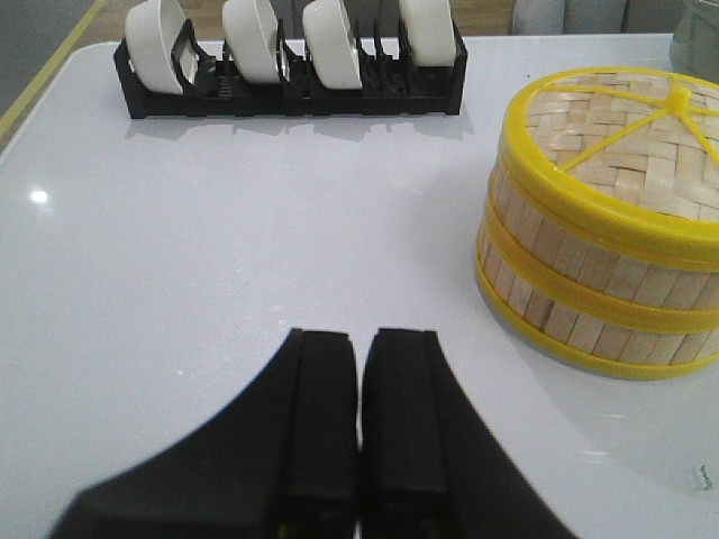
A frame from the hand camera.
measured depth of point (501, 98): 0.718 meters.
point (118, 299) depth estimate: 0.458 meters.
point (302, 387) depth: 0.094 meters.
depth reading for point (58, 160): 0.604 meters.
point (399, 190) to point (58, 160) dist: 0.371 meters.
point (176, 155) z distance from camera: 0.614 meters.
